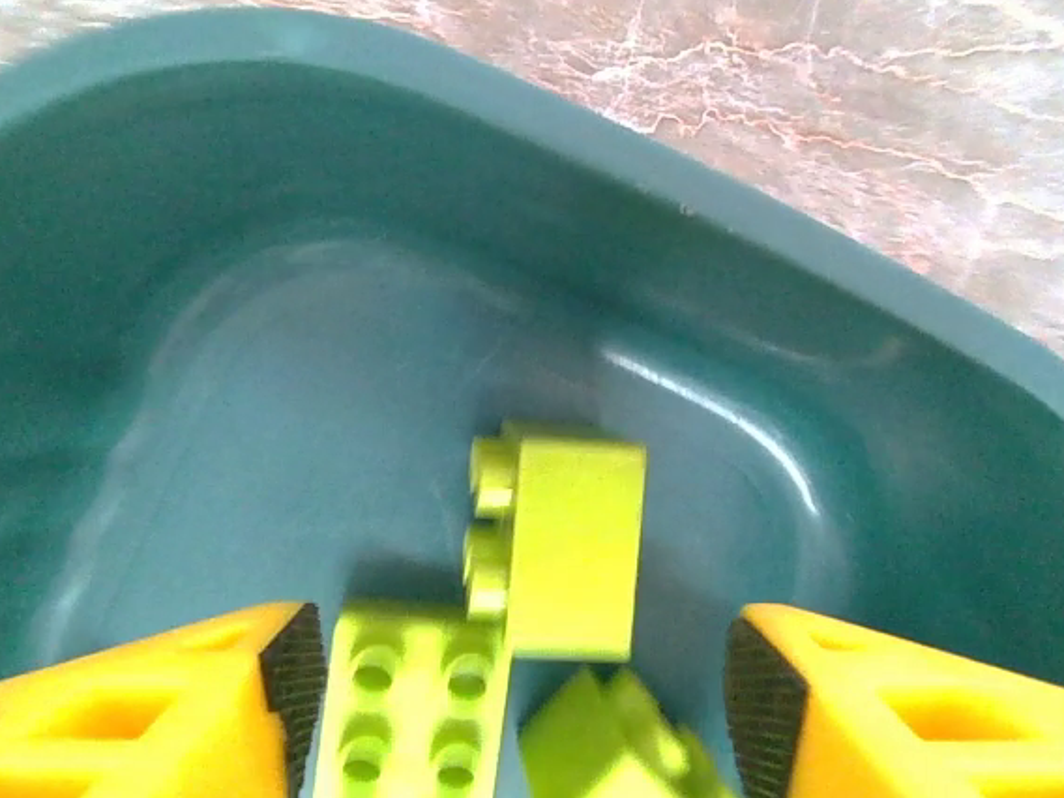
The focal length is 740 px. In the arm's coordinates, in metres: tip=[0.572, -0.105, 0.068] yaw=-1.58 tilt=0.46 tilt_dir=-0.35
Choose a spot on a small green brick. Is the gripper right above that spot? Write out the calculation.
Small green brick: at (420, 673)
Going straight down, the gripper lands at: (508, 600)
Gap right in the picture: about -0.014 m
Gap up in the picture: about -0.019 m
Picture right, in the arm's axes = (cos(yaw), sin(yaw)) = (cos(-1.58), sin(-1.58)) = (-0.009, -1.000)
Picture up, in the arm's axes = (-sin(yaw), cos(yaw)) = (1.000, -0.009)
Move = gap right * picture right + gap up * picture up = -0.014 * (-0.009, -1.000) + (-0.019) * (1.000, -0.009) = (-0.019, 0.014) m
Goal = tip + move = (0.572, -0.105) + (-0.019, 0.014) = (0.553, -0.091) m
Length of the move = sqrt((-0.019)^2 + 0.014^2) = 0.024 m
Lined up (within 0.02 m)? 0.024 >= 0.02, so no
